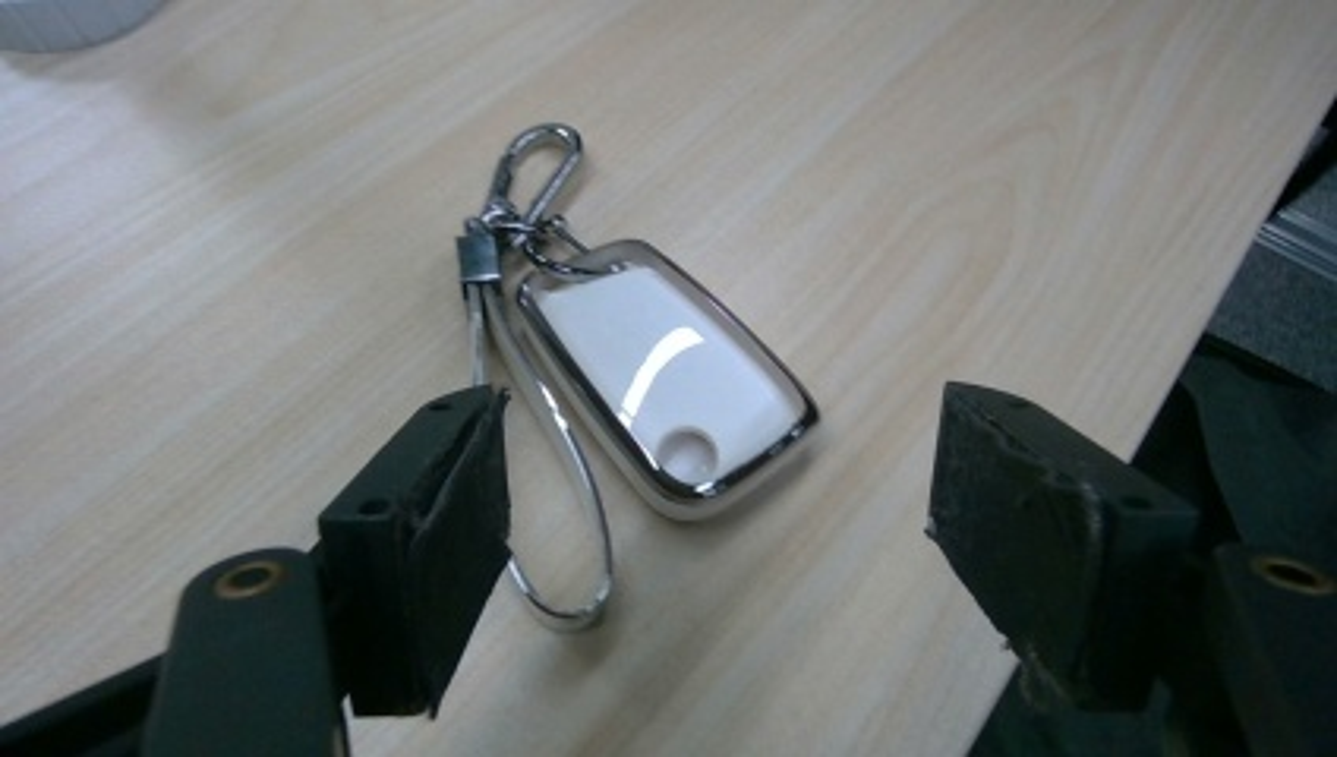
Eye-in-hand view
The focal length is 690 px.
Can I get the width of the key fob (centimetres)? No need to be exact. Return JSON.
=> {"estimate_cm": 4}
What's the z-distance of the key fob from the camera (centimetres)? No need to be exact. Return JSON.
=> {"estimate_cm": 15}
